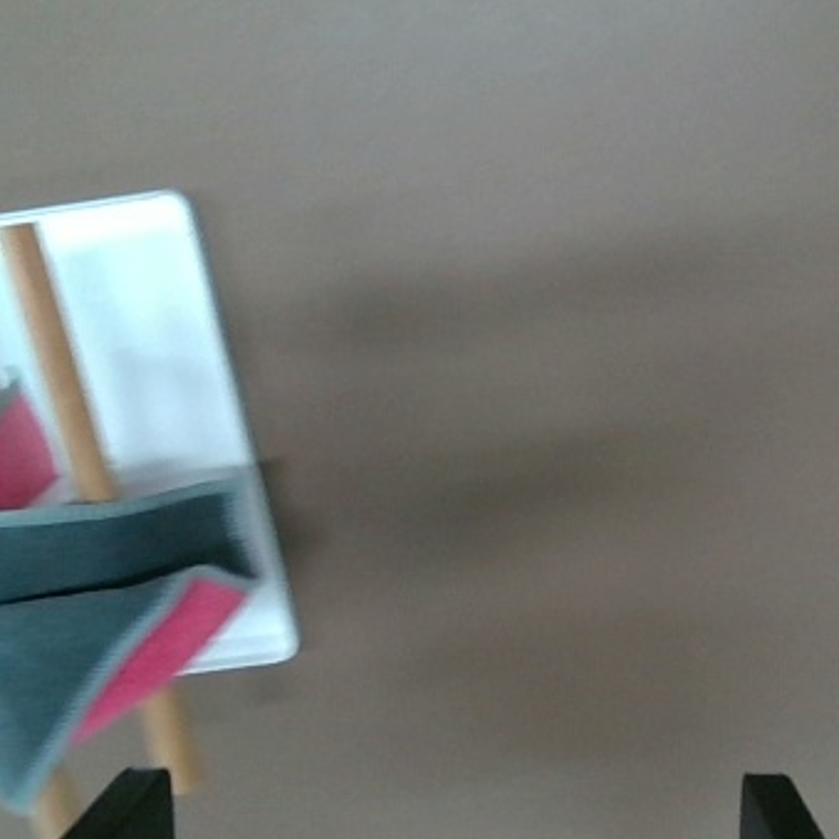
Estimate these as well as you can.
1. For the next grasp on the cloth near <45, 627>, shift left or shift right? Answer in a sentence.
Aligning the TCP with the cloth near <45, 627> requires a shift to the left.
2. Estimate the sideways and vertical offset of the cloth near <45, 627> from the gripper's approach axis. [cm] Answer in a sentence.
Aligning the claw with the cloth near <45, 627> in the gripper's frame takes 16.0 centimetres left and 2.4 centimetres down.
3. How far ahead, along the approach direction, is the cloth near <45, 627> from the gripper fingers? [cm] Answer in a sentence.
Measured along the approach axis, the fingertips are short of the cloth near <45, 627> by 17.4 centimetres.
